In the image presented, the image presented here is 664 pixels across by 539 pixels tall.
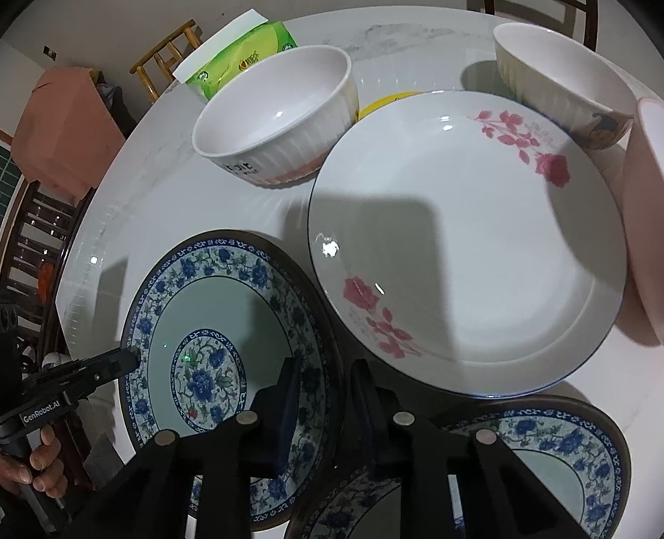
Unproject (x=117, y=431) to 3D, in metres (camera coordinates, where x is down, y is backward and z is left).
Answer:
(0.163, -0.180, 0.223)

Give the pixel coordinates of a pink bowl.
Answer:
[657,230]

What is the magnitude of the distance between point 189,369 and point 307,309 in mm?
103

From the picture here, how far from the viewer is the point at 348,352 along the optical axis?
5.24 inches

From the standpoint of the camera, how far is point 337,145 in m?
0.142

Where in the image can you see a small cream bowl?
(560, 74)

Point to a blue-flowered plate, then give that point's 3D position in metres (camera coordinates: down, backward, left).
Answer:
(204, 332), at (0.041, -0.164, 0.085)

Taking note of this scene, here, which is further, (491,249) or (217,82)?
(217,82)

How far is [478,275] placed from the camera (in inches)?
4.96

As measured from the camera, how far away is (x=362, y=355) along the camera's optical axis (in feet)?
0.430

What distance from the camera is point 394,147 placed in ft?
0.491

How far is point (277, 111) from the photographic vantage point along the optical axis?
0.194 metres

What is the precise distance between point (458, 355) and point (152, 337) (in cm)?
21.1

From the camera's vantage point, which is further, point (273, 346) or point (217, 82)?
point (217, 82)

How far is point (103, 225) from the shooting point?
0.316 metres

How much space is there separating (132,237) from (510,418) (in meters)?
0.364

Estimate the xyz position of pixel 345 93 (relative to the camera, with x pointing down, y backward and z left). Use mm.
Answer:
(-94, -124, -8)

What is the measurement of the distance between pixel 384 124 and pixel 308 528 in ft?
0.733

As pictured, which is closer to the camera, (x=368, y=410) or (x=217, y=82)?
(x=368, y=410)

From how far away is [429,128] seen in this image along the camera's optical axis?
0.480 ft
